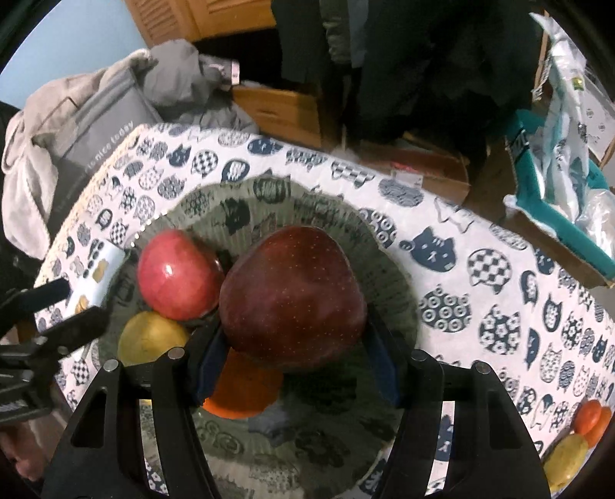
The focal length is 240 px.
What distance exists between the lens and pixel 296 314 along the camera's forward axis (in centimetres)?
8.1

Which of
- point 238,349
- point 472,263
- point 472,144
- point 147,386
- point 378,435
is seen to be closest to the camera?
point 147,386

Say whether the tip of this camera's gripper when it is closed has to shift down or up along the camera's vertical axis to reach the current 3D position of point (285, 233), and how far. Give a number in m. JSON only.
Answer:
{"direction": "up", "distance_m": 0.042}

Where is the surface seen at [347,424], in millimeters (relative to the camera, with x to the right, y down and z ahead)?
(35, 122, 129)

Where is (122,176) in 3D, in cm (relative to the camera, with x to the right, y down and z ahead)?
(-26.8, -11.1, 28.0)

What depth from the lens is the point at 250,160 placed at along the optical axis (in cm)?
23.0

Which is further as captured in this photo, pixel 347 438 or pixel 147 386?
pixel 347 438

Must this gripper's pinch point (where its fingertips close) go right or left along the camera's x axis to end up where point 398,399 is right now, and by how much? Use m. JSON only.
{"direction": "right", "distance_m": 0.032}

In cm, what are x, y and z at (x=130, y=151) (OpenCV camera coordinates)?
(-28.0, -16.2, 30.1)

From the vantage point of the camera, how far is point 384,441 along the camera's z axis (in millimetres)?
112

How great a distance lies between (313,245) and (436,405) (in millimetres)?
71

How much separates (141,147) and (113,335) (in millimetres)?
294

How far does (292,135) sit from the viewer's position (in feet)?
2.259

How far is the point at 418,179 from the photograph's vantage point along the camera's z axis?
1.492ft

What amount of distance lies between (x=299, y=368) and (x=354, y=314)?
3.3 centimetres

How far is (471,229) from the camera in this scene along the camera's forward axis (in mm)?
158

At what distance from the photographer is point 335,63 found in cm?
32.9

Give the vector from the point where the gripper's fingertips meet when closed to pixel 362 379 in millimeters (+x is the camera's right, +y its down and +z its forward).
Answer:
(44, 54, 13)

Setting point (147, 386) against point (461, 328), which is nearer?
point (147, 386)

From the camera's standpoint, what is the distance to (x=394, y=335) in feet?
0.285

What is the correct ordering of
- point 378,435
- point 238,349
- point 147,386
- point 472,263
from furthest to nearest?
point 472,263, point 378,435, point 238,349, point 147,386

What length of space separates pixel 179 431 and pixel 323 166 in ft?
0.706

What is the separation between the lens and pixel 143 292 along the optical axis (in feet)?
0.465

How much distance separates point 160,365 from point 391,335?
89 millimetres

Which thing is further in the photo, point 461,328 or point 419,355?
point 461,328

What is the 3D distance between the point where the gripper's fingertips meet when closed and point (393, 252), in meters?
0.093

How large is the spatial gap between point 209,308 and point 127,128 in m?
0.410
